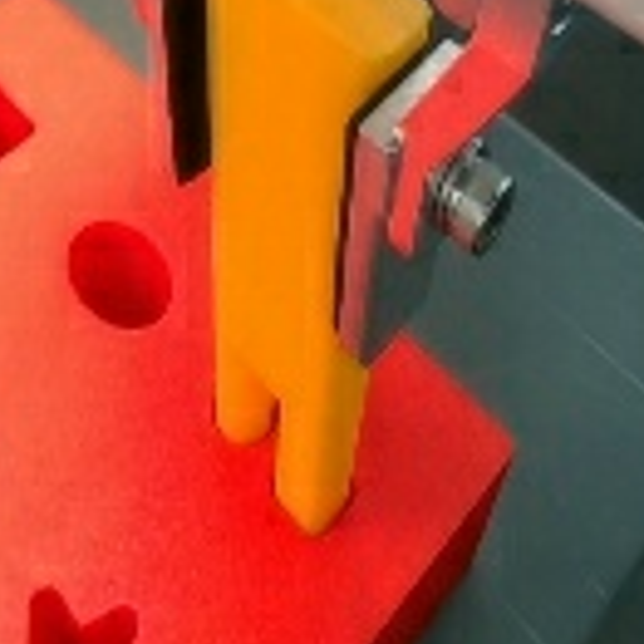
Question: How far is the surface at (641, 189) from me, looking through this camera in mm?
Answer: 331 millimetres.

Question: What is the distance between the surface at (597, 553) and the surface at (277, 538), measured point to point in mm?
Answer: 120 millimetres.

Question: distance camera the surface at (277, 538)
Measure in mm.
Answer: 195 millimetres.

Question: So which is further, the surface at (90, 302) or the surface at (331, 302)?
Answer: The surface at (90, 302).

